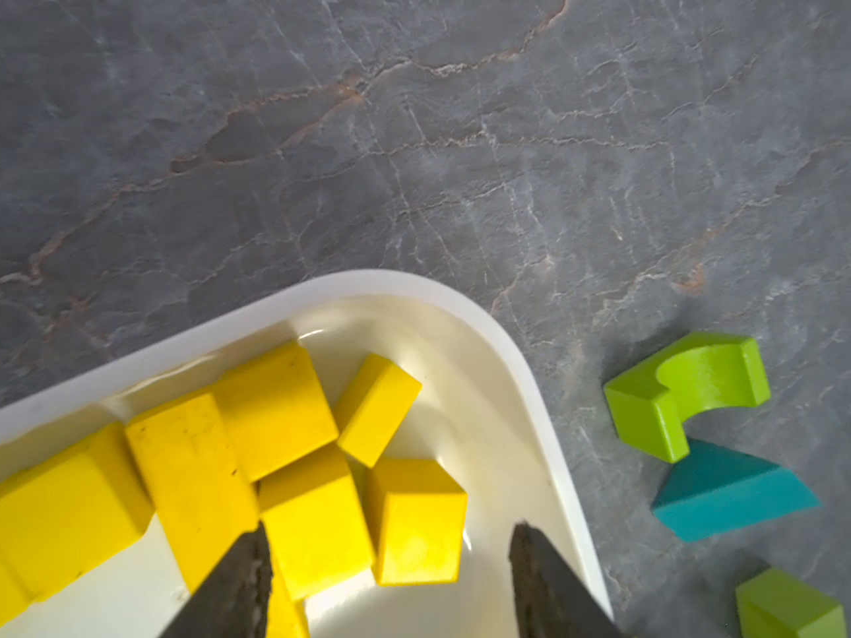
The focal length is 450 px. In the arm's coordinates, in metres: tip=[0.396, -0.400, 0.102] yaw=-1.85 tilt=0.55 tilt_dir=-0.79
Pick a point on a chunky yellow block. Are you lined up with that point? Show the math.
Chunky yellow block: pixel (312, 510)
Spot straight below the gripper: (338, 475)
Gap right in the picture ~ -0.009 m
Gap up in the picture ~ -0.010 m
Picture right, in the arm's axes = (cos(yaw), sin(yaw)) = (cos(-1.85), sin(-1.85)) = (-0.276, -0.961)
Picture up, in the arm's axes = (-sin(yaw), cos(yaw)) = (0.961, -0.276)
Move = gap right * picture right + gap up * picture up = -0.009 * (-0.276, -0.961) + (-0.010) * (0.961, -0.276) = (-0.007, 0.011) m
Goal = tip + move = (0.396, -0.400) + (-0.007, 0.011) = (0.389, -0.389) m
Length of the move = sqrt((-0.007)**2 + 0.011**2) = 0.013 m
Lined up (within 0.02 m)? 0.013 < 0.02, so yes
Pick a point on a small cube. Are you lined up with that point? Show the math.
Small cube: pixel (373, 406)
Spot straight below the gripper: (338, 475)
Gap right in the picture ~ 0.011 m
Gap up in the picture ~ 0.021 m
Picture right, in the arm's axes = (cos(yaw), sin(yaw)) = (cos(-1.85), sin(-1.85)) = (-0.276, -0.961)
Picture up, in the arm's axes = (-sin(yaw), cos(yaw)) = (0.961, -0.276)
Move = gap right * picture right + gap up * picture up = 0.011 * (-0.276, -0.961) + 0.021 * (0.961, -0.276) = (0.017, -0.016) m
Goal = tip + move = (0.396, -0.400) + (0.017, -0.016) = (0.413, -0.416) m
Length of the move = sqrt(0.017**2 + (-0.016)**2) = 0.023 m
Lined up (within 0.02 m)? 0.023 >= 0.02, so no
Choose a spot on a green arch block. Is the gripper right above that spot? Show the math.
Green arch block: pixel (699, 375)
Spot straight below the gripper: (338, 475)
Gap right in the picture ~ 0.167 m
Gap up in the picture ~ 0.021 m
Picture right, in the arm's axes = (cos(yaw), sin(yaw)) = (cos(-1.85), sin(-1.85)) = (-0.276, -0.961)
Picture up, in the arm's axes = (-sin(yaw), cos(yaw)) = (0.961, -0.276)
Move = gap right * picture right + gap up * picture up = 0.167 * (-0.276, -0.961) + 0.021 * (0.961, -0.276) = (-0.026, -0.166) m
Goal = tip + move = (0.396, -0.400) + (-0.026, -0.166) = (0.370, -0.566) m
Length of the move = sqrt((-0.026)**2 + (-0.166)**2) = 0.168 m
Lined up (within 0.02 m)? 0.168 >= 0.02, so no
